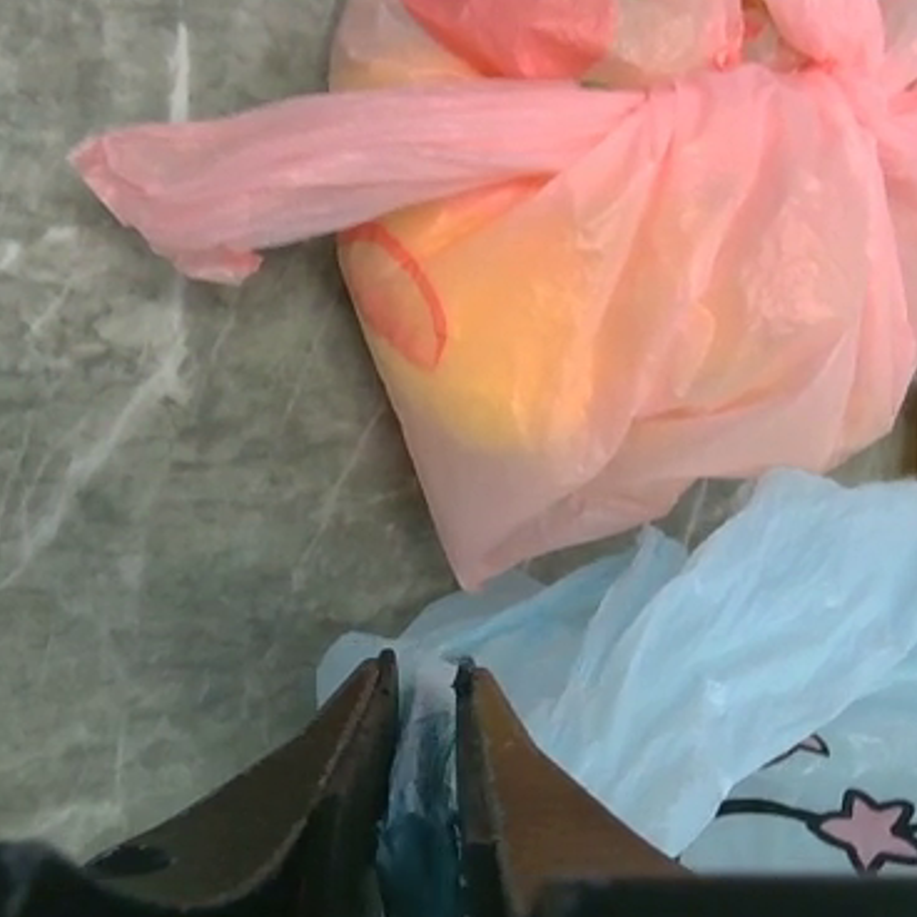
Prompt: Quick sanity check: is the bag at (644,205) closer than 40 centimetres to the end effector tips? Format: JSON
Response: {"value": true}

